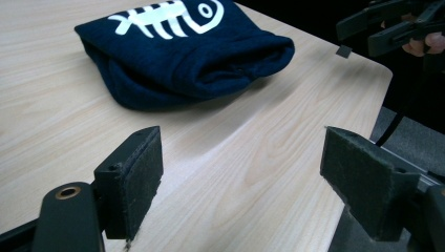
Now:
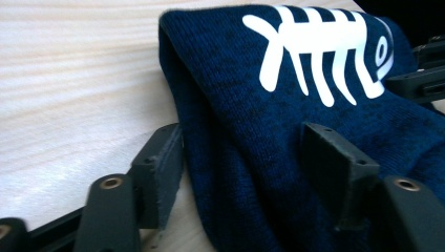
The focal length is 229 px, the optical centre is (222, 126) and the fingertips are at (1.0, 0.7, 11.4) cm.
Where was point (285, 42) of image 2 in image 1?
[134, 22]
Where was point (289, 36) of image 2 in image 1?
[135, 20]
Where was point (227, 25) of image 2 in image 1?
[104, 23]
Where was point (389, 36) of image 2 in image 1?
[211, 1]
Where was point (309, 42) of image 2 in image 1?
[148, 19]
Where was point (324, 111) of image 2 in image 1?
[165, 41]
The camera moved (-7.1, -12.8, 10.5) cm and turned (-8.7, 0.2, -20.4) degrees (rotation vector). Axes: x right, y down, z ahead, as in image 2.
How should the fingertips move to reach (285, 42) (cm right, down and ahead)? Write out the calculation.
Same point in image 1: (134, 22)
Lens distortion: small
With the camera's turn undone = (134, 22) rotated by (8.7, -0.2, 20.4) degrees = (177, -51)
Disparity in x = 177 - 285 = -108 px
Pixels from centre = 177 - 222 = -45 px
Depth = (focal length × move right - pixels from centre × move ahead) / disparity = (229 × (-7.1) - (-45) × 10.5) / (-108) = (-1625.9 - (-472.5)) / (-108) = -1153.4 / (-108) = 10.7 cm
Right of the camera = (x - centre x) × depth / focal length = (285 - 222) × 10.7 / 229 = 2.9 cm
Down from the camera = (y - centre y) × depth / focal length = (42 - 126) × 10.7 / 229 = -3.9 cm
From the fingertips = (right, down, depth) - fingertips = (2.9, -3.9, 10.7) - (1.0, 0.7, 11.4) = (1.9, -4.6, -0.7) cm
Between the fingers? no
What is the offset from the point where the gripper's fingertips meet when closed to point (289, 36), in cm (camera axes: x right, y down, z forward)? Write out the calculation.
Same point in image 1: (135, 20)
Lens distortion: small
With the camera's turn undone = (135, 20) rotated by (8.7, -0.2, 20.4) degrees = (179, -53)
Disparity in x = 179 - 289 = -110 px
Pixels from centre = 179 - 222 = -43 px
Depth = (focal length × move right - pixels from centre × move ahead) / disparity = (229 × (-7.1) - (-43) × 10.5) / (-110) = (-1625.9 - (-451.5)) / (-110) = -1174.4 / (-110) = 10.7 cm
Right of the camera = (x - centre x) × depth / focal length = (289 - 222) × 10.7 / 229 = 3.1 cm
Down from the camera = (y - centre y) × depth / focal length = (36 - 126) × 10.7 / 229 = -4.2 cm
From the fingertips = (right, down, depth) - fingertips = (3.1, -4.2, 10.7) - (1.0, 0.7, 11.4) = (2.1, -4.9, -0.7) cm
Between the fingers? no
